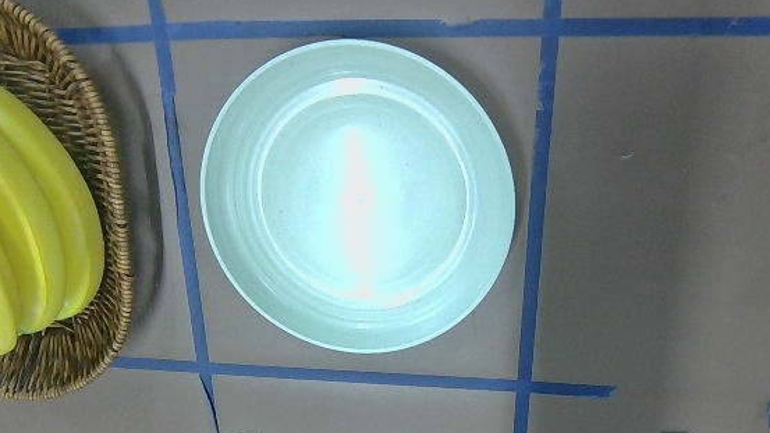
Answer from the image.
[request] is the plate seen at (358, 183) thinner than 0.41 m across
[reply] Yep
